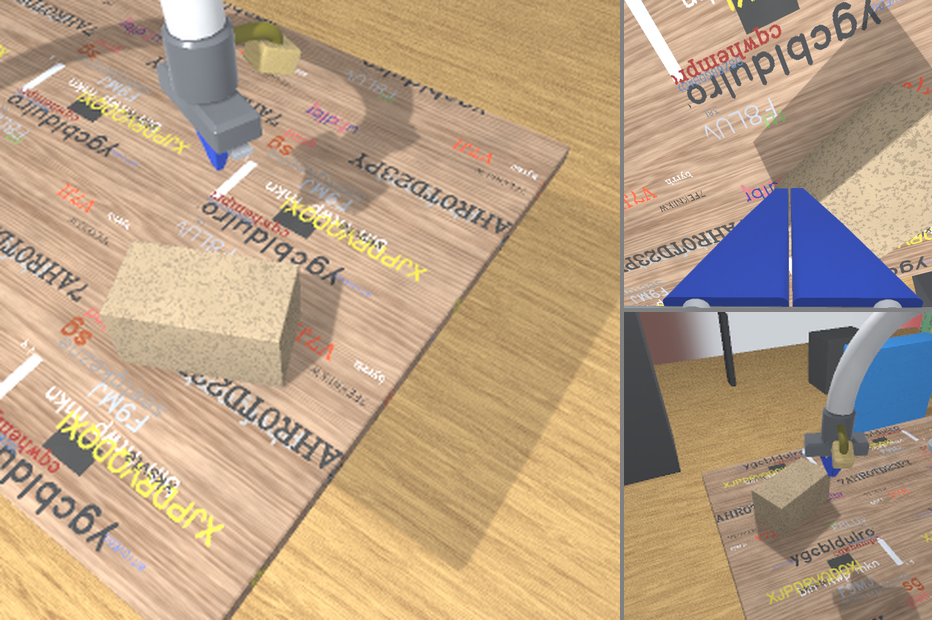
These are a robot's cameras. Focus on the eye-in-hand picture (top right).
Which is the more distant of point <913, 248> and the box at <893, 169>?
point <913, 248>
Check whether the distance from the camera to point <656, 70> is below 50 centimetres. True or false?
true
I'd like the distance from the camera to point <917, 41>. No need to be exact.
20 centimetres
